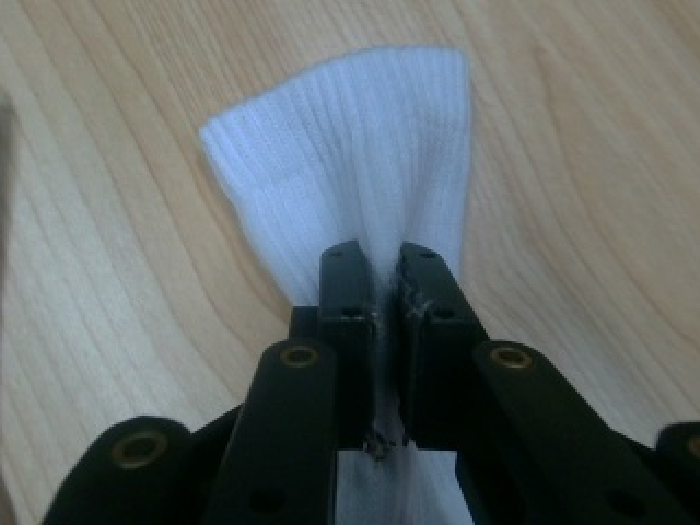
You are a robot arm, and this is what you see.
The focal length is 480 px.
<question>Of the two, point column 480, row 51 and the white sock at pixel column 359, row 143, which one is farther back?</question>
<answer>Point column 480, row 51 is the farther one.</answer>
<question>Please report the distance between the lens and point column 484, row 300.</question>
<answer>I'd say 12.0 centimetres.</answer>
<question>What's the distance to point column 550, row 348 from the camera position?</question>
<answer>It's roughly 11.9 centimetres from the lens.</answer>
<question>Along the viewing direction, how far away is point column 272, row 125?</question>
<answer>About 10.2 centimetres from the camera.</answer>
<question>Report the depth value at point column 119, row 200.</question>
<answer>About 11.6 centimetres.</answer>
